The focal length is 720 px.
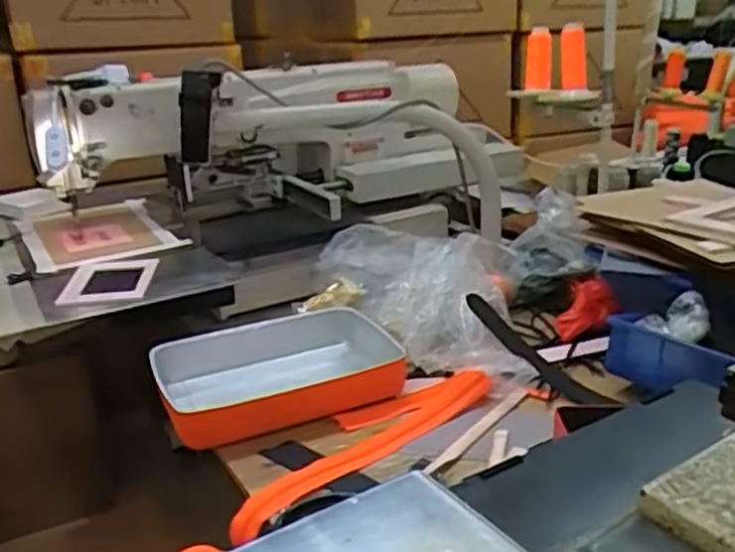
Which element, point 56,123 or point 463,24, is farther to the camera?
point 463,24

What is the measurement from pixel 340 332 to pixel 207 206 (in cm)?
49.0

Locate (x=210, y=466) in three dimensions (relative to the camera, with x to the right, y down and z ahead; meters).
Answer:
(-0.370, 0.447, 1.698)

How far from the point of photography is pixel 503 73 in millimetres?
2437

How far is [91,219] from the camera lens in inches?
48.72

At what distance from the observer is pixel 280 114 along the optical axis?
1.007m

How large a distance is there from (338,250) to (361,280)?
5.7 cm

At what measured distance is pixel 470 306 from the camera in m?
0.855

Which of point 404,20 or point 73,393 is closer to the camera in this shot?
point 73,393

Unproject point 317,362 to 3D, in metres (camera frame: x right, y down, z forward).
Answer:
(-0.063, 0.110, 0.914)

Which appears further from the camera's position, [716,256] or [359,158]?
[359,158]

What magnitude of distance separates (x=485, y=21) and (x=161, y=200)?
5.508 feet

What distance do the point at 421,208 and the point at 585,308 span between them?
0.494 metres

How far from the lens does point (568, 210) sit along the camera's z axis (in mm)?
1043

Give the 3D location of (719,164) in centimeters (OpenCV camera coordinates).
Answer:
(73.8, -23.4, 151.7)

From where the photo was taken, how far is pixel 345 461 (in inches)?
27.53

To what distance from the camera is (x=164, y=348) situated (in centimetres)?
84.4

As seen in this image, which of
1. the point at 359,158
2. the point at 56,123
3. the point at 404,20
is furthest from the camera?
the point at 404,20

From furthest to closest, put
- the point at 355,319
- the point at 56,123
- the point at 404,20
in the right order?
the point at 404,20 > the point at 56,123 > the point at 355,319

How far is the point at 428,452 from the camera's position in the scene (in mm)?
712

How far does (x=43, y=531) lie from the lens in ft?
5.117

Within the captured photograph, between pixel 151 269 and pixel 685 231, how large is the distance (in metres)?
0.713

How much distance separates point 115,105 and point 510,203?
1245 millimetres
